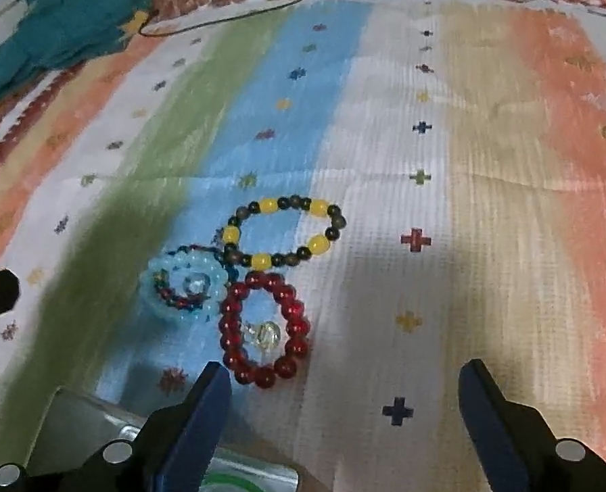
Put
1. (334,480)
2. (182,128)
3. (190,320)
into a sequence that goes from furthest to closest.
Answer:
1. (182,128)
2. (190,320)
3. (334,480)

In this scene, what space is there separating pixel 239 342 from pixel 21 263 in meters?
0.266

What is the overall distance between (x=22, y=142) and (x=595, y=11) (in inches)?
35.93

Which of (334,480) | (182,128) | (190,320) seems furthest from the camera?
(182,128)

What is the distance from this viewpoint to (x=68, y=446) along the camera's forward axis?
18.4cm

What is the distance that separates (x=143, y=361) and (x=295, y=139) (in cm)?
22.5

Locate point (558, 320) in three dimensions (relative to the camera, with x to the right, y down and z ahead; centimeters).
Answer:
(15.2, 4.4, 21.2)

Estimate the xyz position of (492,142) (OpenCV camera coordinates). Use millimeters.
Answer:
(154, -88, 312)

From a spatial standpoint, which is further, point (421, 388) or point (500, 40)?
point (500, 40)

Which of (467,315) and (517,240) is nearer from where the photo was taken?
(467,315)

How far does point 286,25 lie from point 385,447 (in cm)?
54.4

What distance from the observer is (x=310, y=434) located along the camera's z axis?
8.26 inches

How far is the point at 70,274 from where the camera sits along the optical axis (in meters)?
0.322

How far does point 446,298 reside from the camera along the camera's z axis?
0.785 ft

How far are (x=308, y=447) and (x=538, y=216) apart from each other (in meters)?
0.215

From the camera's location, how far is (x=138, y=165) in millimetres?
397

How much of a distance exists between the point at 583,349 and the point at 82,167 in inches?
19.43

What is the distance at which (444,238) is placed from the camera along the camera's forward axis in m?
0.265

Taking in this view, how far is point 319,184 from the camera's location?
0.320 metres

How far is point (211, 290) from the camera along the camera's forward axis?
284 mm

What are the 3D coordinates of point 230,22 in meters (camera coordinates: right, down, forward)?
(-0.122, -0.354, 0.588)

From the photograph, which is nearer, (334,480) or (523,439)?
(523,439)

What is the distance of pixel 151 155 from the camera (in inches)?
15.86
